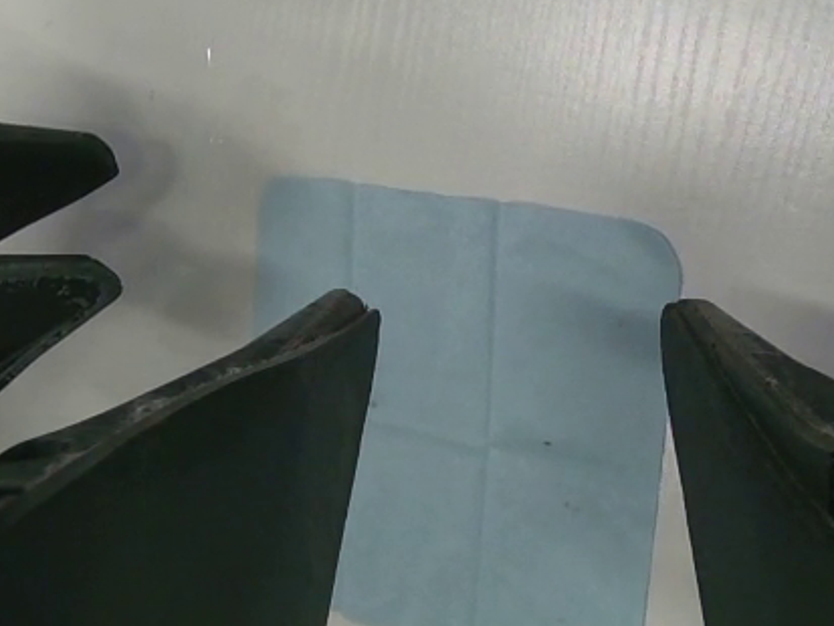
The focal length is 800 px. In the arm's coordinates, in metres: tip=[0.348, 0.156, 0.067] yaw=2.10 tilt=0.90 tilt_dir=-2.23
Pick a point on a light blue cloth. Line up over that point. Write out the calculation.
Light blue cloth: at (499, 534)
Where the gripper would land: (619, 276)
Error right in the image ≈ -0.034 m
Error up in the image ≈ -0.076 m
Image right, in the arm's axes = (cos(yaw), sin(yaw)) = (cos(2.10), sin(2.10)) = (-0.505, 0.863)
Image up, in the arm's axes = (-sin(yaw), cos(yaw)) = (-0.863, -0.505)
Move = error right * image right + error up * image up = -0.034 * (-0.505, 0.863) + (-0.076) * (-0.863, -0.505) = (0.083, 0.009) m
New position = tip + move = (0.348, 0.156) + (0.083, 0.009) = (0.431, 0.165) m
Distance to move = sqrt(0.083^2 + 0.009^2) = 0.083 m
Lined up before moving (within 0.02 m)? 0.083 >= 0.02, so no
